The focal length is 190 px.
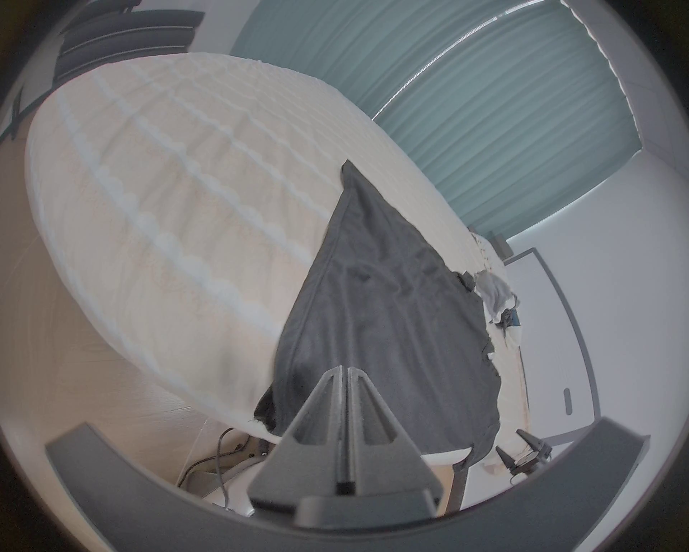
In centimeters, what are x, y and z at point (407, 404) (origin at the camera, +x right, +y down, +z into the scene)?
(7.2, 14.1, 17.6)

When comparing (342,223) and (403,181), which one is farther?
(403,181)

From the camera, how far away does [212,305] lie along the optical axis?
11.5 centimetres

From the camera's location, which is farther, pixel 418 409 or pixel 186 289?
pixel 418 409

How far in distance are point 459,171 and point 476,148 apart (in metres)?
0.25

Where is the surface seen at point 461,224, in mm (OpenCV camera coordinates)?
(831, -362, 1155)

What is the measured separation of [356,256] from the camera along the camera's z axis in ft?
0.74

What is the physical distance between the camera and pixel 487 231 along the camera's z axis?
1599mm

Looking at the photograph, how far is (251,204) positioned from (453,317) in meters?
0.40

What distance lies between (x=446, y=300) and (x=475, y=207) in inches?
65.80

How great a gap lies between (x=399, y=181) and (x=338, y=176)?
0.34 metres

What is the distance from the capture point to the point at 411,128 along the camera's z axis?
118.0 centimetres

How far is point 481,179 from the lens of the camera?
4.179 feet

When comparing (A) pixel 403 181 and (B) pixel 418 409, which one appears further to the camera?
(A) pixel 403 181

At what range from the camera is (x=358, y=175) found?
1.105 feet

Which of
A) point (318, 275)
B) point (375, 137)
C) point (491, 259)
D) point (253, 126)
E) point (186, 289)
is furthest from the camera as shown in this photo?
point (491, 259)

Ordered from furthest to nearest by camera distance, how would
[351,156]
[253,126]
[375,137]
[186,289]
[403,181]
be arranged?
[375,137], [403,181], [351,156], [253,126], [186,289]

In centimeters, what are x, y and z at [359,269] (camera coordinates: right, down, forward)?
(1.9, -0.8, 21.9)

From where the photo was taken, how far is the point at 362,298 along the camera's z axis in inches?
7.98

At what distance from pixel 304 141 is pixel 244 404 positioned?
38.5 cm

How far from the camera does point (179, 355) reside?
0.301 feet

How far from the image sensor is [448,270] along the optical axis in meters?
0.45

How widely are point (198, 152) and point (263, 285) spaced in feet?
0.55
